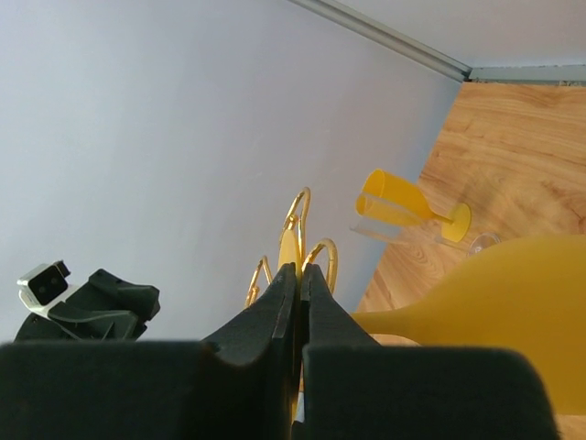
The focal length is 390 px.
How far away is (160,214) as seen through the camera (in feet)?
2.852

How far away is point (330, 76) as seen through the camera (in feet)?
2.615

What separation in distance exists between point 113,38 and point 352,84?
464mm

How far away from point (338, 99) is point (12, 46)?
1.992ft

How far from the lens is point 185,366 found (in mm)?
33

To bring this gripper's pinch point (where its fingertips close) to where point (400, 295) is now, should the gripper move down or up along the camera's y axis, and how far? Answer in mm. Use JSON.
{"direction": "down", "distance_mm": 127}

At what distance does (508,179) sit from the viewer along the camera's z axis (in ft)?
1.827

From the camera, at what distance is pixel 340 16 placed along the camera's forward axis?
747 millimetres

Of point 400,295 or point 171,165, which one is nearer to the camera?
point 400,295

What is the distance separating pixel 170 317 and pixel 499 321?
914 millimetres

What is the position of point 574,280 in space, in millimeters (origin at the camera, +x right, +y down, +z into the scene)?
(110, 24, 146)

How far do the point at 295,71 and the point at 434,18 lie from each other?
291mm

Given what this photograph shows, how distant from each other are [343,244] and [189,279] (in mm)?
369

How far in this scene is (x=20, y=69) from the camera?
29.44 inches

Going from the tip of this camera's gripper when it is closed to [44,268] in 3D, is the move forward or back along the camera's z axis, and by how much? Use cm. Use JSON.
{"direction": "forward", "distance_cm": 37.5}

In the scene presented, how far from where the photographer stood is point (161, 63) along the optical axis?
76.4 cm

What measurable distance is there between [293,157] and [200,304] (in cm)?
41.6

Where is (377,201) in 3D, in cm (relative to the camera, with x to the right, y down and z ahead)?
(11.0, -2.4, 50.5)

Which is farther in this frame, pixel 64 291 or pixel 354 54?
pixel 354 54

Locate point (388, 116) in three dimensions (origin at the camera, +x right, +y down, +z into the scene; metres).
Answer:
(0.207, -0.222, 0.835)

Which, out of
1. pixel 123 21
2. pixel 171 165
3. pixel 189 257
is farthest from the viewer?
pixel 189 257

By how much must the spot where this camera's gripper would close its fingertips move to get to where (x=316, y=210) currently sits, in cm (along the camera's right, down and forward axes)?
(5.0, -4.1, 74.7)

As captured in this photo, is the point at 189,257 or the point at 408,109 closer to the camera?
the point at 408,109

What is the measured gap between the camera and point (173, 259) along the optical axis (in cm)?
90.8

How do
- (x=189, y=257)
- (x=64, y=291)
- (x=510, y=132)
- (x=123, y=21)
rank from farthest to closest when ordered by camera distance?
(x=189, y=257)
(x=123, y=21)
(x=510, y=132)
(x=64, y=291)

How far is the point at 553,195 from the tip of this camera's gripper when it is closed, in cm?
45.7

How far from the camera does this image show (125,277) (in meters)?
0.912
